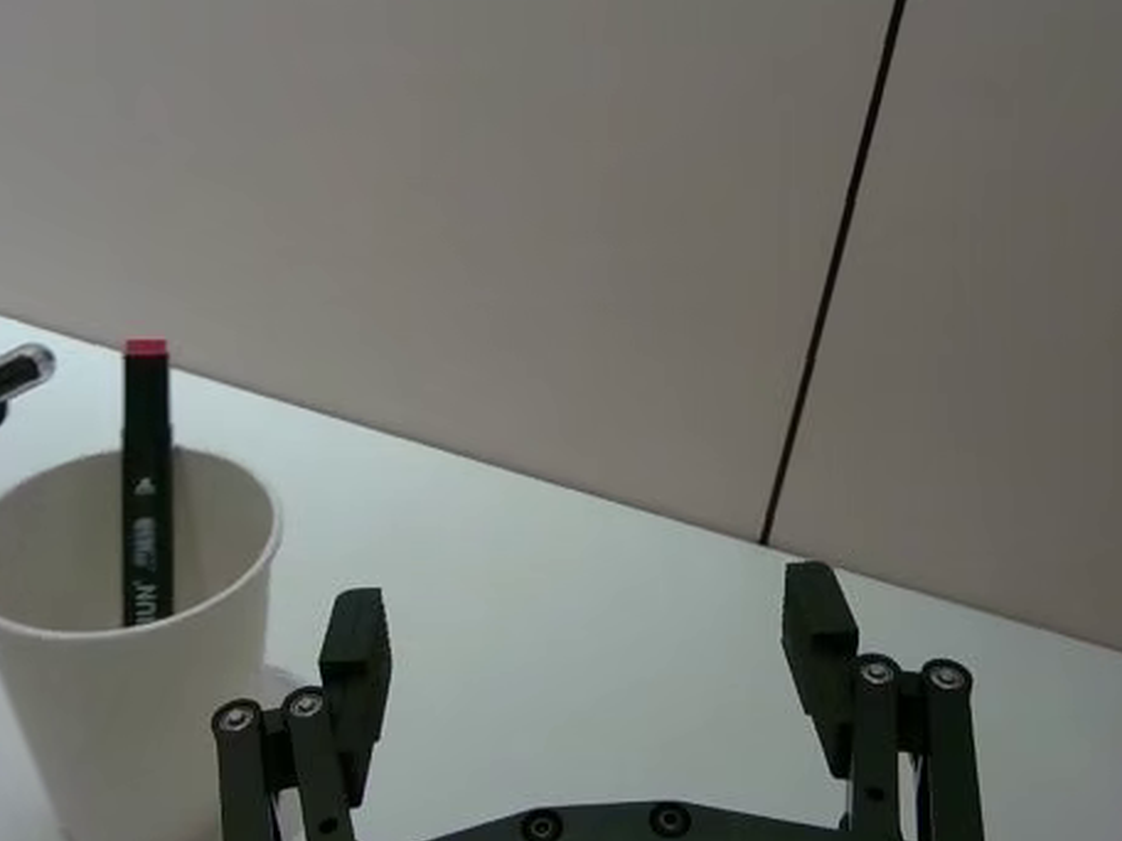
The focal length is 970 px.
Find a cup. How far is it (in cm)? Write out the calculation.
Pixel: (111, 699)
Endpoints: (13, 707), (267, 594)
Size in the image = √((267 - 13)² + (707 - 594)²) = 278 px
Physical size ≈ 7.6 cm
Distance from the camera = focal length · physical size / size in the image = 970 · 7.6 / 278 = 26.5 cm
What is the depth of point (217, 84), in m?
0.502
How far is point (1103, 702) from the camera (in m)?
0.433
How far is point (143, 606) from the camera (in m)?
0.307
